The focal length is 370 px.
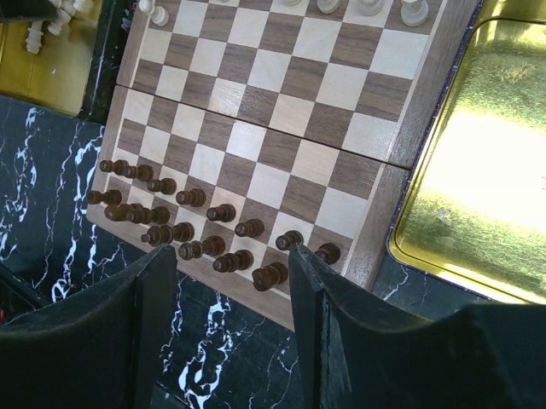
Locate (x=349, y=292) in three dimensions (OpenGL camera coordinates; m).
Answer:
(0.019, -0.022, -0.094)

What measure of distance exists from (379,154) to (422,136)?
0.029 m

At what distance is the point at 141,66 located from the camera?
345 millimetres

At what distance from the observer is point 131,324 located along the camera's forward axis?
0.294ft

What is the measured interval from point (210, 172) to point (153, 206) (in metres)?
0.069

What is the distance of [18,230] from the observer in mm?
462

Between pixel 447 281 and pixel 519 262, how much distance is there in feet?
0.148

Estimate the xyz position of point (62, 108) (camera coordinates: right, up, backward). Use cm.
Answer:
(-24.8, 11.3, -42.0)

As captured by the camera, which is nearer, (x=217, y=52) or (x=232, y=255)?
(x=232, y=255)

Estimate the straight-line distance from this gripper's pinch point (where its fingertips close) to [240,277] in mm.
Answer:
163

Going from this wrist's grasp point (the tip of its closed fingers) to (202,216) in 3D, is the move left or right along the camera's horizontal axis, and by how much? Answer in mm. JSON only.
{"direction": "left", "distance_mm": 44}

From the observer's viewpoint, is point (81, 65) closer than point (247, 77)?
No

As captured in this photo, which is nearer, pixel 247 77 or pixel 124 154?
pixel 247 77

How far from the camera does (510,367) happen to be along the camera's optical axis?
1.25 inches

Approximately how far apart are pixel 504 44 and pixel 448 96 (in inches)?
1.98

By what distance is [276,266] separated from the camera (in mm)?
288

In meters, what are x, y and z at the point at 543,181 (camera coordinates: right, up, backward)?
(0.171, 0.014, -0.244)

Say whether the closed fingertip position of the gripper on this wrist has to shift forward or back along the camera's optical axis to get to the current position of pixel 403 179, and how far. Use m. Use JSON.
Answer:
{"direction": "forward", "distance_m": 0.107}

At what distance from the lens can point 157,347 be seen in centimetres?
11.5

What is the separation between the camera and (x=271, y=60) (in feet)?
0.963

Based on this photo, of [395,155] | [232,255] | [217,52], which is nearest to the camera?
[395,155]

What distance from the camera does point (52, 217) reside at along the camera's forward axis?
436 mm

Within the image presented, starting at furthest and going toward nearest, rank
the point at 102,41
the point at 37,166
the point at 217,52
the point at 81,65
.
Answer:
the point at 37,166 → the point at 81,65 → the point at 102,41 → the point at 217,52

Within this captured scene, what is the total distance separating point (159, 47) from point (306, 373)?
32.5cm

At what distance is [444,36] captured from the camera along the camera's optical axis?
9.70 inches

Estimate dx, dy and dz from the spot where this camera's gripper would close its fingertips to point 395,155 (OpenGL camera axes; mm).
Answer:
(101, 52, -109)

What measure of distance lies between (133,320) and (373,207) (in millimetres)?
204
